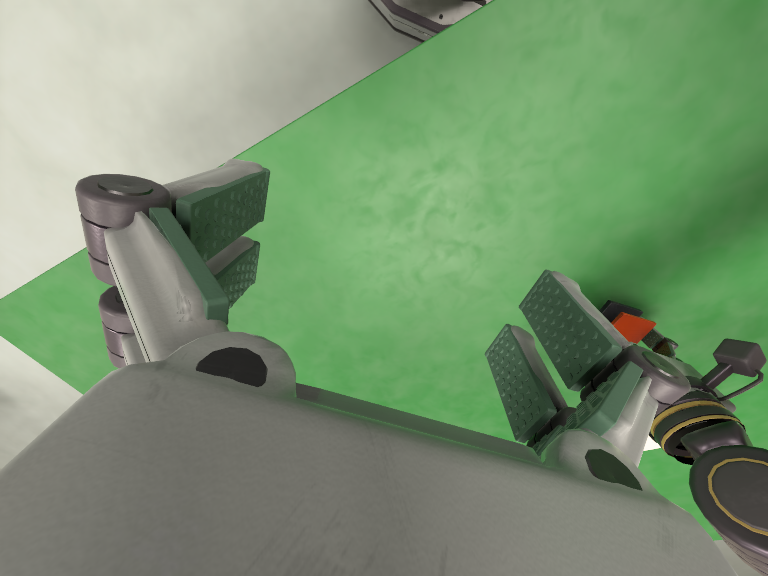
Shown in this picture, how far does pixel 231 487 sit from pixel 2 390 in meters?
3.08

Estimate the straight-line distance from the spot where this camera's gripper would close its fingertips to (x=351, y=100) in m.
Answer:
0.26

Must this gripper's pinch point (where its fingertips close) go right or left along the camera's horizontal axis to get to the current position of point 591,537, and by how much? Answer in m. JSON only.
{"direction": "right", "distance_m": 0.019}

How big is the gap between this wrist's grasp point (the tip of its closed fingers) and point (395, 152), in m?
0.25

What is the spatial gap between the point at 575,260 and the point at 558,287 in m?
0.33

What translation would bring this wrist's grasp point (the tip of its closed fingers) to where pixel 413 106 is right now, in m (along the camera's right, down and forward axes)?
(0.026, -0.178, 0.178)

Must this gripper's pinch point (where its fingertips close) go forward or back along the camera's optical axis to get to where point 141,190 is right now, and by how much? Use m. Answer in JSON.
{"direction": "back", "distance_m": 0.064}

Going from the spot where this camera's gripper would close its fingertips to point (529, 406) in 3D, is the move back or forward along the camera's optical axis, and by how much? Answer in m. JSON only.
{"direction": "back", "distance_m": 0.021}

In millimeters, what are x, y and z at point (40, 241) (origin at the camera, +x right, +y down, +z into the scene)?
(-1496, -203, 1318)

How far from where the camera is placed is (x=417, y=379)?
51.0 centimetres

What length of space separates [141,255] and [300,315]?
409mm

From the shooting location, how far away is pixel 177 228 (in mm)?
61

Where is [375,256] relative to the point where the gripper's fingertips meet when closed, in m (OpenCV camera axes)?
(-0.015, -0.036, 0.267)

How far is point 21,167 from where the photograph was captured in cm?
115.4

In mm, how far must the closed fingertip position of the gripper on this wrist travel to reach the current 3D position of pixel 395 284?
288

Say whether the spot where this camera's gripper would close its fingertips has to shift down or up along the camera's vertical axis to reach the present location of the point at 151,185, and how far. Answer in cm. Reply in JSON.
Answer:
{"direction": "up", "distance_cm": 1.8}

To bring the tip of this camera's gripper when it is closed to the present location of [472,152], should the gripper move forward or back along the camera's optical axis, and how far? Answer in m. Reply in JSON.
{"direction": "forward", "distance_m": 0.196}

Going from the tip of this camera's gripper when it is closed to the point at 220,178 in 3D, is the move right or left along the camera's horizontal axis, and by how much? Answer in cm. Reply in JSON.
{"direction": "left", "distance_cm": 5.0}

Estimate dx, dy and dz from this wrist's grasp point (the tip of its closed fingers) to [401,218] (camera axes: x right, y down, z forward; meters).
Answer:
(0.017, -0.079, 0.239)

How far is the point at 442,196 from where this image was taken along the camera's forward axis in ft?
1.15
